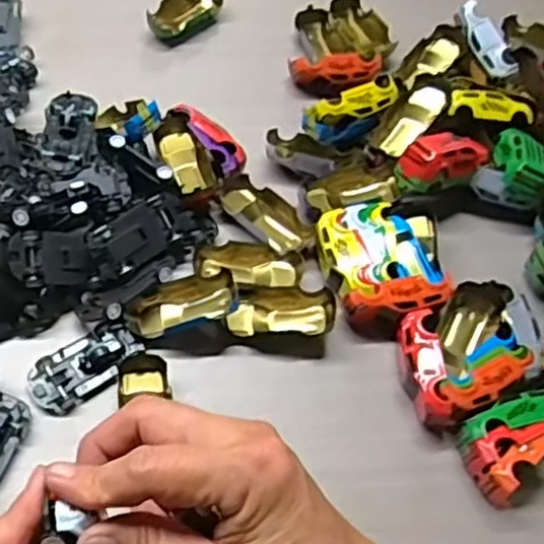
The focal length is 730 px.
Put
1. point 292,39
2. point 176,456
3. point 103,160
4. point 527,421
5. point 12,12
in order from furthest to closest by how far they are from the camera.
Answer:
point 292,39
point 12,12
point 103,160
point 527,421
point 176,456

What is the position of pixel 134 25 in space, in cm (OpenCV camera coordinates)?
(-10.7, -19.1, 56.1)

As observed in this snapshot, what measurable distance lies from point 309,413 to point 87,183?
0.189 metres

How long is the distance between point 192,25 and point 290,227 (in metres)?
0.197

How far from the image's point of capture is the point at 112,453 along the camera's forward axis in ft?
0.967

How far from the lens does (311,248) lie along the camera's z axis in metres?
0.471

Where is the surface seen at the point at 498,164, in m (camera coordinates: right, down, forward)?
(0.142, -0.068, 0.499)

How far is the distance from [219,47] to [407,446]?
0.324m

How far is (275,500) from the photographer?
0.261 meters

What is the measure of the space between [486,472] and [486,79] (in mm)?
301

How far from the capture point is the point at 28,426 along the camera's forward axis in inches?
14.74

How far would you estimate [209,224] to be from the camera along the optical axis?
464 millimetres

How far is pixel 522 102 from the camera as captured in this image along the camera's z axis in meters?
0.559

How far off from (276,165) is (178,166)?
0.065 metres

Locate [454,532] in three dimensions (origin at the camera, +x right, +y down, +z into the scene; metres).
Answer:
(0.092, 0.134, 0.395)

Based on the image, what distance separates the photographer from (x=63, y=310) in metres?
0.413

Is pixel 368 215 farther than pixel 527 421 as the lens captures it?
Yes

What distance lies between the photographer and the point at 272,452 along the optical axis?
26.6 cm

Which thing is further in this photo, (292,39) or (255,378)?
(292,39)

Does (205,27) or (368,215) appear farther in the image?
(205,27)

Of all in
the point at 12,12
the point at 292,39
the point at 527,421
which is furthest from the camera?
the point at 292,39

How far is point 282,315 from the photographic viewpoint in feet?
1.462

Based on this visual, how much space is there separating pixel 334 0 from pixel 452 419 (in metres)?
0.339
